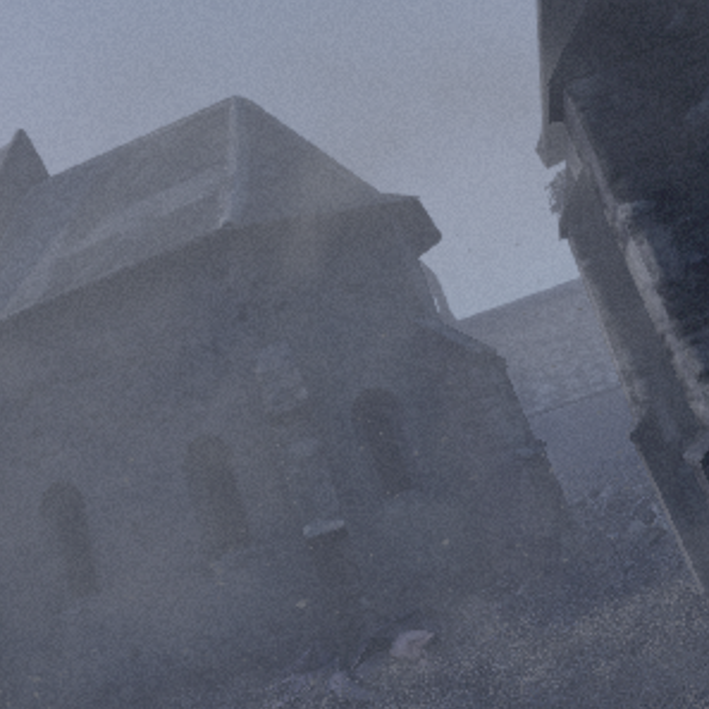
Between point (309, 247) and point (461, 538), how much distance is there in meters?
5.70

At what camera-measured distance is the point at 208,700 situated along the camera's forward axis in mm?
12237

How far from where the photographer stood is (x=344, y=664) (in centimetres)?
1118

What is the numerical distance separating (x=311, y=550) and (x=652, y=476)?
4918mm

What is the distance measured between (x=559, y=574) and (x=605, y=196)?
9.26m

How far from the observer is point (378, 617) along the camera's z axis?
1275cm

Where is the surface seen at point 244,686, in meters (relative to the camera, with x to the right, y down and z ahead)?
(-1.62, 4.60, 11.69)

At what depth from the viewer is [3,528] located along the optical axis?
1399cm

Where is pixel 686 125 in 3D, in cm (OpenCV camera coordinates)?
(208, -148, 476)

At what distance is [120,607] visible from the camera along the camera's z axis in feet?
43.8

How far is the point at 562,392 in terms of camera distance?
38.2 meters

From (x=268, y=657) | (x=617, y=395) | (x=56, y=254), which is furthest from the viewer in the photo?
(x=617, y=395)

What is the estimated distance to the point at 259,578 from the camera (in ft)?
42.1

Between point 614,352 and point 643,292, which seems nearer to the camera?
point 643,292

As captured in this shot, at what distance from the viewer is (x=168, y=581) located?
1318cm

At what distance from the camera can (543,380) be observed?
39296mm

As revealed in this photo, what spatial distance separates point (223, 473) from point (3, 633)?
479 centimetres

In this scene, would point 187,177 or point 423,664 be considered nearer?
point 423,664

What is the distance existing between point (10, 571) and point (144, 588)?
262 centimetres

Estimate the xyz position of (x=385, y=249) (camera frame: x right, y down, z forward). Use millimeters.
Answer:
(560, -2117, 14595)

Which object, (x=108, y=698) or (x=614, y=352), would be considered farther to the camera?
(x=108, y=698)

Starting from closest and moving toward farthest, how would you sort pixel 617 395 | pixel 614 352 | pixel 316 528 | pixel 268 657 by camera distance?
1. pixel 614 352
2. pixel 316 528
3. pixel 268 657
4. pixel 617 395

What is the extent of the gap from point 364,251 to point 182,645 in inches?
289
